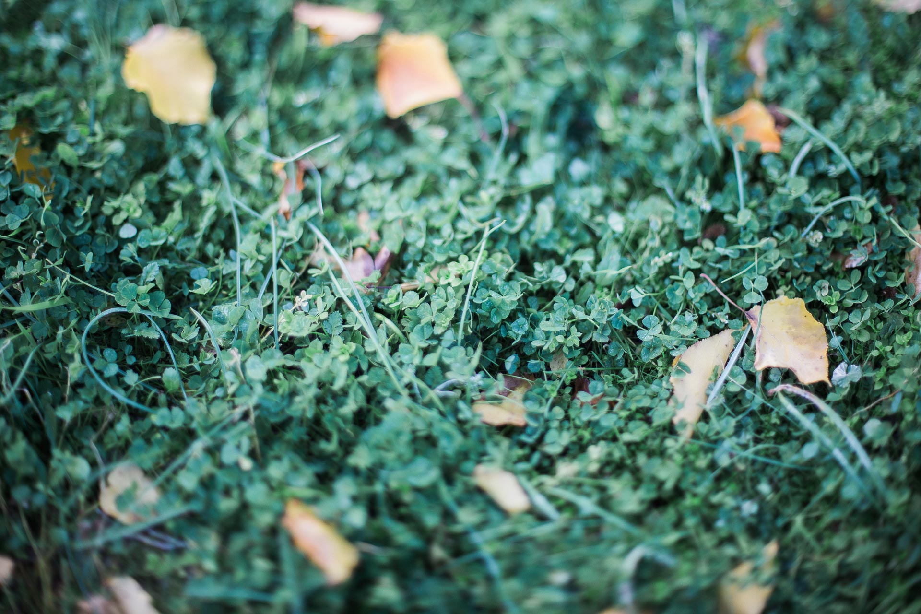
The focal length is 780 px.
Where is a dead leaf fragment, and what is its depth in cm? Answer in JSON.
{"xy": [698, 377], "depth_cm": 35.4}
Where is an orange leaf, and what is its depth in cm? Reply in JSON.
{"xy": [172, 74], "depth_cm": 43.4}
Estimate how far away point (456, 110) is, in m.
0.452
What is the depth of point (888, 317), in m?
0.362
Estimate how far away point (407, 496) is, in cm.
30.2
